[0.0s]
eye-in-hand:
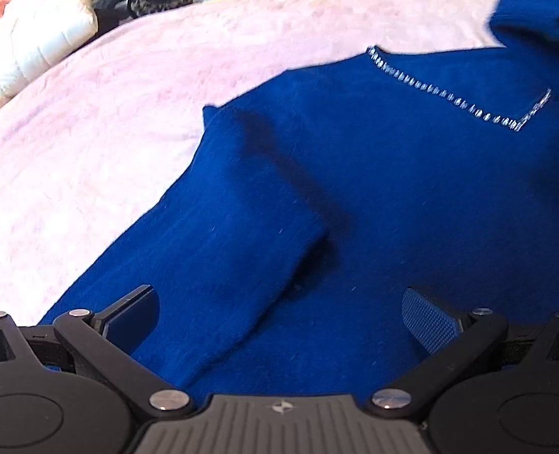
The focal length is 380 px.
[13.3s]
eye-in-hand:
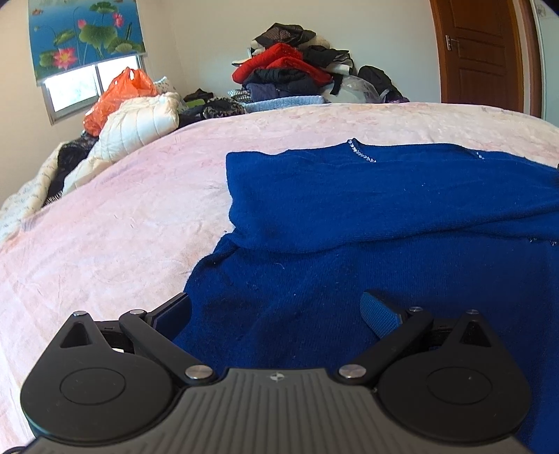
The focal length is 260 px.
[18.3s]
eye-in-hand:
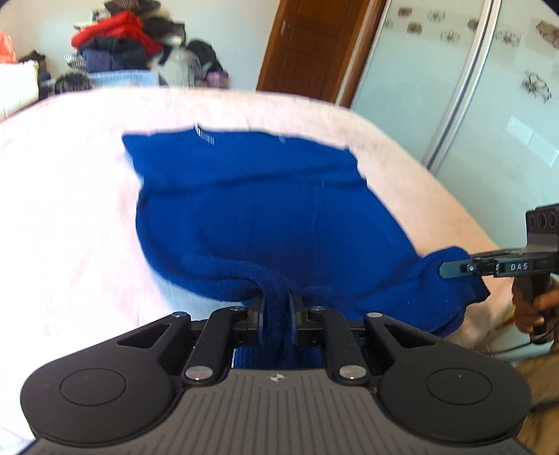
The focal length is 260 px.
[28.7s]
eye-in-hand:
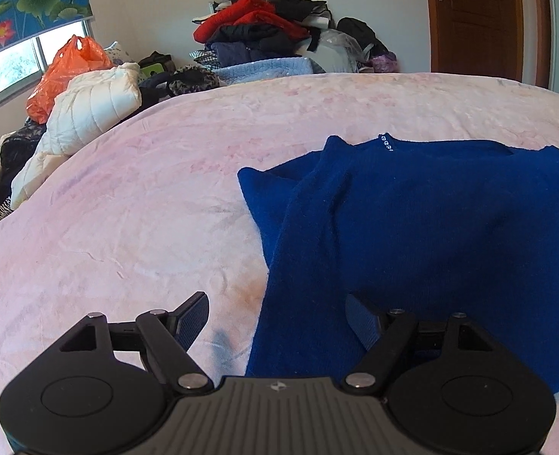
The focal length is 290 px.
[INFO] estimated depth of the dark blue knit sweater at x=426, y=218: 19 cm
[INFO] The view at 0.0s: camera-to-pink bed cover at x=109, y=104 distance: 41 cm
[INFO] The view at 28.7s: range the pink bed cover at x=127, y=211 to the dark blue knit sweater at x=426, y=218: 30 cm
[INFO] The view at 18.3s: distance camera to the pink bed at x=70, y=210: 26 cm
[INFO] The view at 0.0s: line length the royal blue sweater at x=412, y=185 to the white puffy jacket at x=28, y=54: 79 cm
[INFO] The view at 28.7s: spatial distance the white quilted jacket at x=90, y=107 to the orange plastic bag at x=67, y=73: 36 cm
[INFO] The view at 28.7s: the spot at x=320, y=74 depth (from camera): 61 cm
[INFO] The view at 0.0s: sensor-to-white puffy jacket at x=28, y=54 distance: 60 cm
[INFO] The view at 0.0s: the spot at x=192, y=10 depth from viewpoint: 64 cm
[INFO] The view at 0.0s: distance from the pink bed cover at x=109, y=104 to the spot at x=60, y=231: 21 cm
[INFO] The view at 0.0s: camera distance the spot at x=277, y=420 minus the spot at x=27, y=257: -20 cm
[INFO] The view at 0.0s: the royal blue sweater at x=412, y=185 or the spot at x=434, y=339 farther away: The royal blue sweater at x=412, y=185
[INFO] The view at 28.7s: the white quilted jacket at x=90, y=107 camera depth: 57 cm
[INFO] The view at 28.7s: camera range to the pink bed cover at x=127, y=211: 29 cm
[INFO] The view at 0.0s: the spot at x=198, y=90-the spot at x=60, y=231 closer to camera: The spot at x=60, y=231
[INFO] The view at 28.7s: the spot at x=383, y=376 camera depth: 6 cm
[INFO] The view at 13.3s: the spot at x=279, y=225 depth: 20 cm
